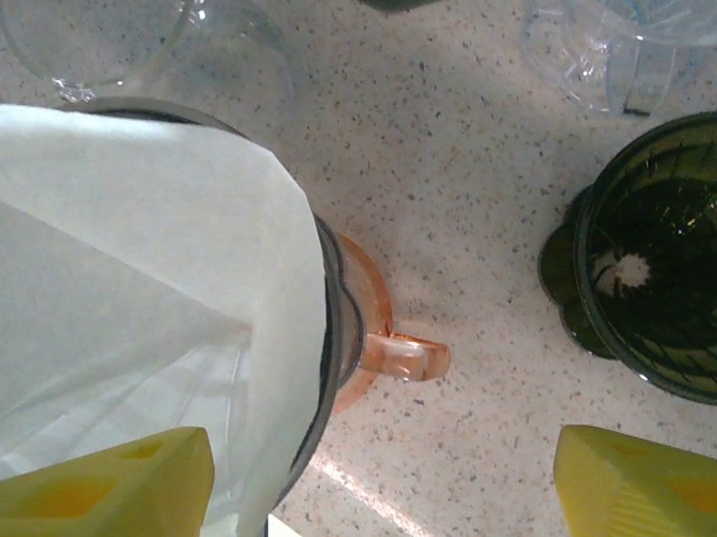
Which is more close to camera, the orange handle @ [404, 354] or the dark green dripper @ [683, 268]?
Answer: orange handle
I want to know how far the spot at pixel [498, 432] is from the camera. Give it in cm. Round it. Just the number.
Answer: 25
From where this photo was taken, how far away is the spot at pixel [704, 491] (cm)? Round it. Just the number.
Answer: 7
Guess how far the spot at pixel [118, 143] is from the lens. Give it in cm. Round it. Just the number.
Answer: 7
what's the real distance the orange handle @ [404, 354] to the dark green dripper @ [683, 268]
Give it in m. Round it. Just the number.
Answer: 0.15
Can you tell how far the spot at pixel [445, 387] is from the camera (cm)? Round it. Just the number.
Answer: 26
